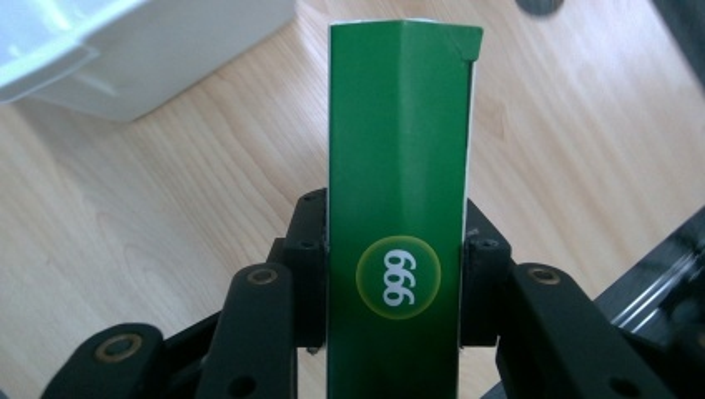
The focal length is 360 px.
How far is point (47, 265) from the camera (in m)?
0.253
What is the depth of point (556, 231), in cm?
31.3
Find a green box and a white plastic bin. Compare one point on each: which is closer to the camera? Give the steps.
Green box: pixel (403, 62), depth: about 7.2 cm
White plastic bin: pixel (102, 57), depth: about 15.8 cm
Comparison: 7.2 < 15.8
Closer: green box
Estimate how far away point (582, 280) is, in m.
0.319
